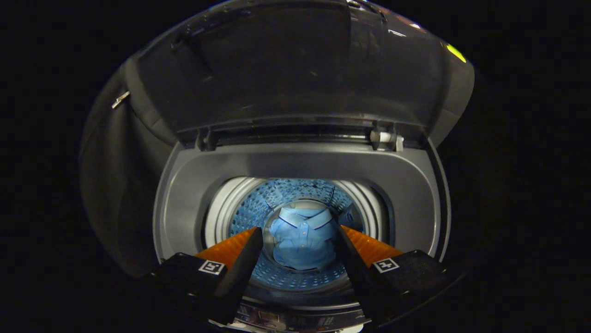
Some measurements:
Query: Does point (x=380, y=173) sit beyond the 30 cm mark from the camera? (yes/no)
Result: No.
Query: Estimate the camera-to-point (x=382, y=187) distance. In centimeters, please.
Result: I'd say 17.7 cm.
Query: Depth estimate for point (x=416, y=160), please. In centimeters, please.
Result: 13.5 cm or so.
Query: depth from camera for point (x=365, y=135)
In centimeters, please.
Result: About 15.5 cm from the camera.
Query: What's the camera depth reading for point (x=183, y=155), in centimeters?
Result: I'd say 18.4 cm.
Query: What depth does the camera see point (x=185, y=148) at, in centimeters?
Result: Depth: 19.2 cm.
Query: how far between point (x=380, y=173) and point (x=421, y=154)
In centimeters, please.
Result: I'd say 6.2 cm.
